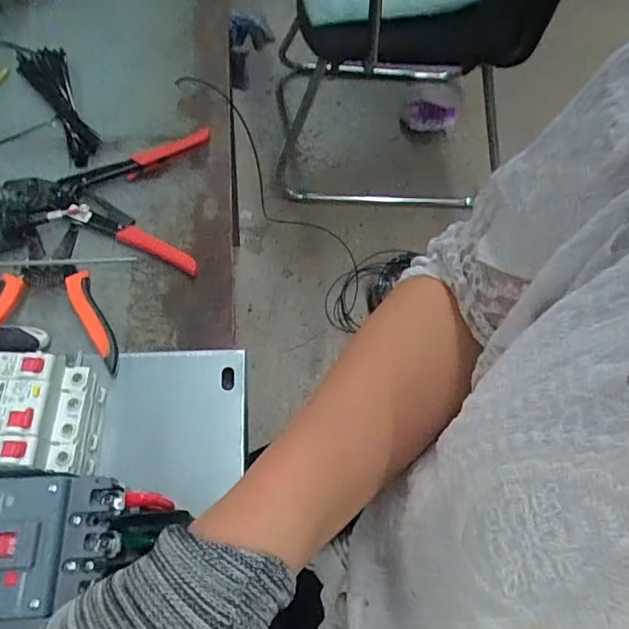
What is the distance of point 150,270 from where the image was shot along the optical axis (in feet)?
1.549

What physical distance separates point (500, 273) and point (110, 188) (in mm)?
390

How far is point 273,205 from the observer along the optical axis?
1.478 meters

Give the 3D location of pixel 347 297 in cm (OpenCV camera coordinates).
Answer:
(7.7, -4.0, 120.1)

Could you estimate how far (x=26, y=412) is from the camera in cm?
32.4

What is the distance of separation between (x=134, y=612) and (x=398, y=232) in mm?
1368

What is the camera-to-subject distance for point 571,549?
0.168 metres

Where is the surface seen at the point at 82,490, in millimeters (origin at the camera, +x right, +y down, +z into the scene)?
(-143, 109, 319)

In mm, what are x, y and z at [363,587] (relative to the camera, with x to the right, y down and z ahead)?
(26, 146, 282)

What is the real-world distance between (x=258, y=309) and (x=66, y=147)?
2.489 feet

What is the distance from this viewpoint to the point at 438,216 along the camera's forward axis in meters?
1.496

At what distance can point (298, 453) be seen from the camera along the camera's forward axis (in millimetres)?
236

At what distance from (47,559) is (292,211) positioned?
1.287 metres

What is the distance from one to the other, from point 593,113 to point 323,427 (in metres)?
0.179

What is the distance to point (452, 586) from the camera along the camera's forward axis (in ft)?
0.688

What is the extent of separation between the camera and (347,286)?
4.028 ft

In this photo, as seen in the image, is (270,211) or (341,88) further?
(341,88)

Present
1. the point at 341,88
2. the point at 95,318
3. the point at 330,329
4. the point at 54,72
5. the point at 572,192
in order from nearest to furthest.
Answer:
1. the point at 572,192
2. the point at 95,318
3. the point at 54,72
4. the point at 330,329
5. the point at 341,88

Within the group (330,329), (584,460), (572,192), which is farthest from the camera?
(330,329)

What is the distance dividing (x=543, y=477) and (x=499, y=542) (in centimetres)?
3.1

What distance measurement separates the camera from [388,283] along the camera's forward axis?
123.1cm

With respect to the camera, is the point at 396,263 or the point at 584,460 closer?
the point at 584,460
